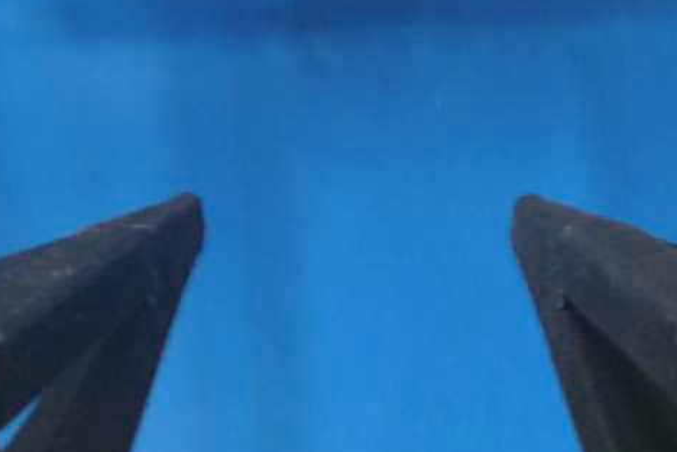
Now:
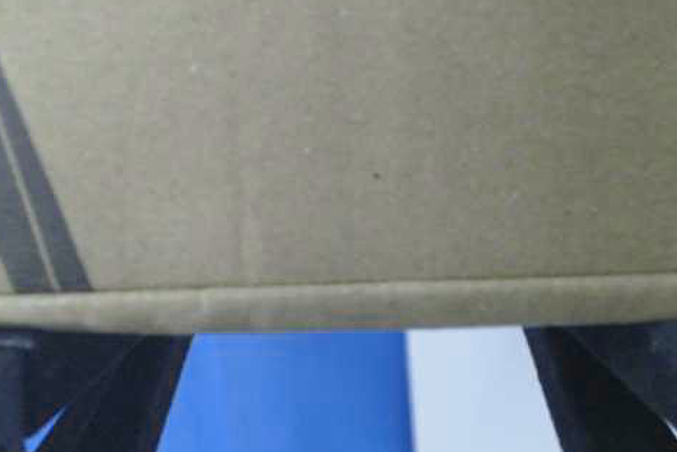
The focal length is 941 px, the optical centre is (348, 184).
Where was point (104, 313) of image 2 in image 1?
moved
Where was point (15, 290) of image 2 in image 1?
moved
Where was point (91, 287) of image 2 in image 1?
moved
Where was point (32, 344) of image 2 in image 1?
on the gripper
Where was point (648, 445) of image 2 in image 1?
on the gripper
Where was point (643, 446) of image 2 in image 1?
on the gripper
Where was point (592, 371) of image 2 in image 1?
on the gripper
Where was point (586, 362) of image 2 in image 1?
on the gripper
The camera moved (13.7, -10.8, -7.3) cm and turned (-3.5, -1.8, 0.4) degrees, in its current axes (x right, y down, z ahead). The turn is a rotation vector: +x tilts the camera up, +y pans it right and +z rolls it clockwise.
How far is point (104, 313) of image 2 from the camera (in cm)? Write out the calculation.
Match in image 1: it moved, so can't triangulate
Depth ≈ 9.6 cm
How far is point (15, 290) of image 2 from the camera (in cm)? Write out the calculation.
Match in image 1: it moved, so can't triangulate
Depth ≈ 9.6 cm
